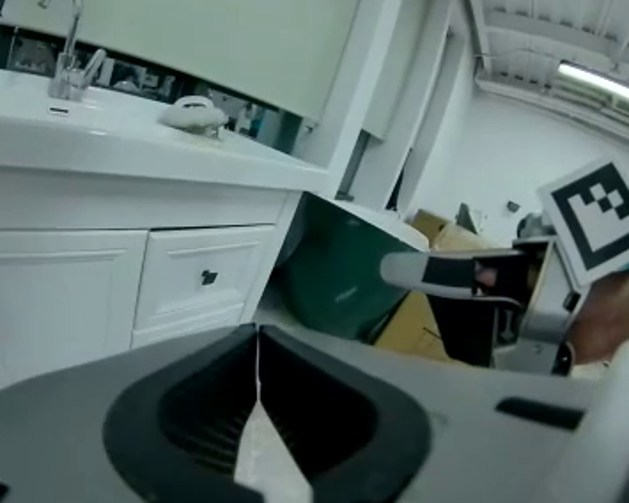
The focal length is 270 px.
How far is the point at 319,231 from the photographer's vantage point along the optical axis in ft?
3.568

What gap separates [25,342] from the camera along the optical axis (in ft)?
0.942

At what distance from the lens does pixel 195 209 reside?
418 millimetres

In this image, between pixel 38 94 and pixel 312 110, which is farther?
pixel 312 110

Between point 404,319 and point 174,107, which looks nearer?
point 174,107

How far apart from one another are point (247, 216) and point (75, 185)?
324 millimetres

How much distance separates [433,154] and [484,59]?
186.9 centimetres

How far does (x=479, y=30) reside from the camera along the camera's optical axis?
7.858 ft

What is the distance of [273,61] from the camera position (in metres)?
1.072

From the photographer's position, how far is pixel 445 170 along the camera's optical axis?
3855 mm

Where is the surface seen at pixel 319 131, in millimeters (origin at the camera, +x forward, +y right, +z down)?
(1555, 52, -732)

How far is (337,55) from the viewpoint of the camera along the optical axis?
1.360 m

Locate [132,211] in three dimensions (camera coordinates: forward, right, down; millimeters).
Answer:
(328, -263, -50)

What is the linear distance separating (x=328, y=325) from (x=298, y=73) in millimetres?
1309

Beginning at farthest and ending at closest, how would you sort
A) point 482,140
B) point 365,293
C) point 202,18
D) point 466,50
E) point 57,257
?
point 482,140
point 466,50
point 365,293
point 202,18
point 57,257

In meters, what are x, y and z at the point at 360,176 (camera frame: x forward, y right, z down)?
(2.519, 0.455, -0.705)

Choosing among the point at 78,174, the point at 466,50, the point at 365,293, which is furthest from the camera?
the point at 466,50

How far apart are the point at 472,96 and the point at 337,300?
13.807ft

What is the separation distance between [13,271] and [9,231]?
0.067 m

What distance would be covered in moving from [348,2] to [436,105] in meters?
1.987

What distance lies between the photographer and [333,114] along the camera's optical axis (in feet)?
4.879

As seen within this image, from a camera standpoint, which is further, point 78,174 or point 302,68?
point 302,68

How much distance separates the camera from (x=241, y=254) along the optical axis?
578mm
